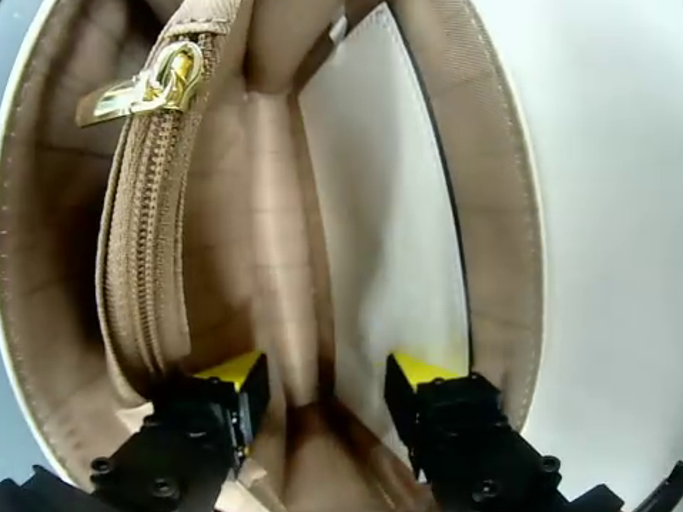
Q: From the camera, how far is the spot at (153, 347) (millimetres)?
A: 66 mm.
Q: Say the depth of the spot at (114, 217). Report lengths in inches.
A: 2.2 in.
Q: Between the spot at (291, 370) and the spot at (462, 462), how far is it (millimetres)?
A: 115 mm.
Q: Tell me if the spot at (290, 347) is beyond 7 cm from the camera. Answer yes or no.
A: Yes.
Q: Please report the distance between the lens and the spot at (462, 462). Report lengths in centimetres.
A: 5.3 cm.
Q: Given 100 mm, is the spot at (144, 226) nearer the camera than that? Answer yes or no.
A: Yes.
